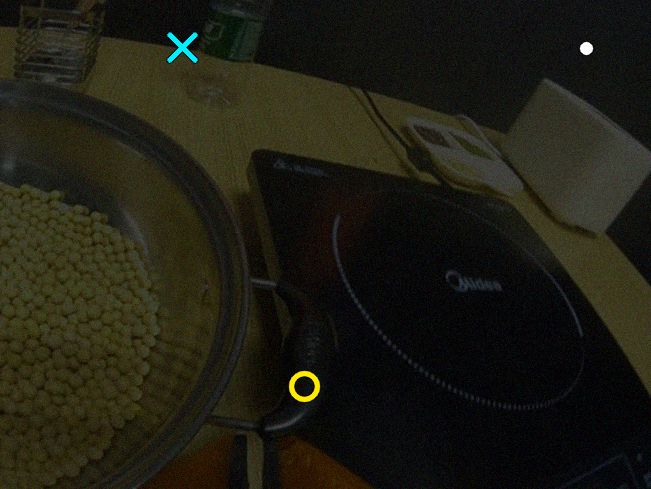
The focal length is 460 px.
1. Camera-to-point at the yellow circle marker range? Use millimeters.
Close to 166 mm.
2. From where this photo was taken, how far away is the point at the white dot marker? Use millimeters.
That's 802 mm.
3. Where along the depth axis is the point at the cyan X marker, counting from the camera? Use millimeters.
That's 638 mm.
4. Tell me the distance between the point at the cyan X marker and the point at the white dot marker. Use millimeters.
Best guess: 857 mm.
